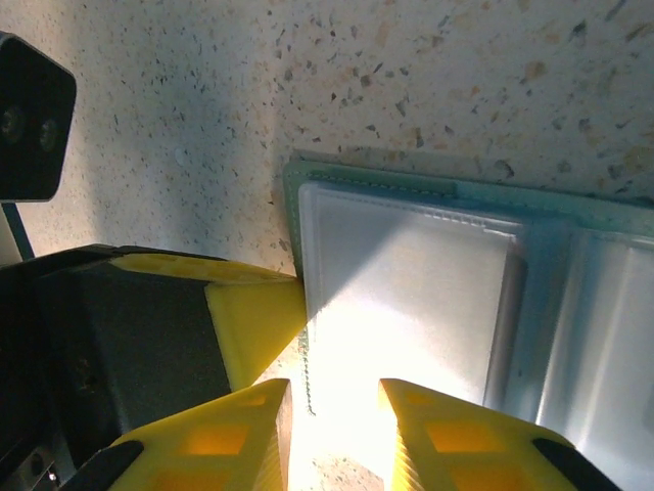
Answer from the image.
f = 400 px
> The spot at pixel (x=51, y=163) is how far from the camera? Give it in metres. Roughly is fine.
Approx. 0.13 meters
> Distance from the spot at pixel (x=207, y=23) to the spot at pixel (x=244, y=349)? Give it in metres. Roughly is fine.
Approx. 0.11 meters
> How much further away from here is the spot at pixel (x=207, y=23) than the spot at pixel (x=203, y=358)? Give it in metres. Roughly is fine.
Approx. 0.03 meters
